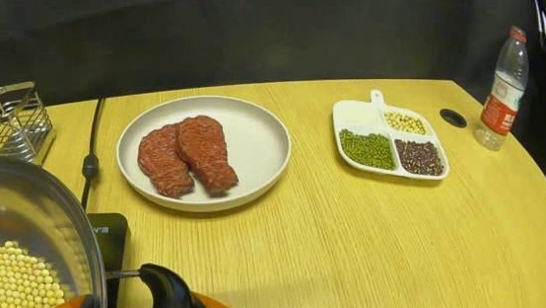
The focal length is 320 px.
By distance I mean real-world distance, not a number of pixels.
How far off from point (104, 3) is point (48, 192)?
1.330 feet

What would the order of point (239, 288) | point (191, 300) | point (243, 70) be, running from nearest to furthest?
point (191, 300) → point (239, 288) → point (243, 70)

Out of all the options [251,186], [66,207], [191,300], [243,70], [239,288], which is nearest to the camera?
[191,300]

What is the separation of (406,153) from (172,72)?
0.400m

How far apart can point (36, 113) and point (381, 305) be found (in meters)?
0.517

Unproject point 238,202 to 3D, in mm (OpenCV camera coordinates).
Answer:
(-33, 53, 305)

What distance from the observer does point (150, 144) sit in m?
0.352

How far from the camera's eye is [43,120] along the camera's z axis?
0.347 m

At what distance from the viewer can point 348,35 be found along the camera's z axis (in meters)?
0.554

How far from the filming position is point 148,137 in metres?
0.361

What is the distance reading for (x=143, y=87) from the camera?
513 millimetres

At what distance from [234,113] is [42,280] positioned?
13.59 inches

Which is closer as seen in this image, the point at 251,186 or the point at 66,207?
the point at 66,207

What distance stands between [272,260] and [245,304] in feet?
0.178

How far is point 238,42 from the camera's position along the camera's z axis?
1.684 feet

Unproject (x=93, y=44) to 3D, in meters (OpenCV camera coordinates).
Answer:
(-0.279, -0.213, 0.434)

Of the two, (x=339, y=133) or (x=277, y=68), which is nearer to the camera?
(x=339, y=133)

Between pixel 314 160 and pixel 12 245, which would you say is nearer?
pixel 12 245

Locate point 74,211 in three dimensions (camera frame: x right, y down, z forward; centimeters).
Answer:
(-10.1, 3.5, 13.9)

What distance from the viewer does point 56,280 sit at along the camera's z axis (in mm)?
158

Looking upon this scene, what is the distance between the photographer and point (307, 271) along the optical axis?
27.4 cm

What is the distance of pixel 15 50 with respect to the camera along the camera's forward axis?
1.258ft

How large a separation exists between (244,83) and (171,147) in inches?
10.30
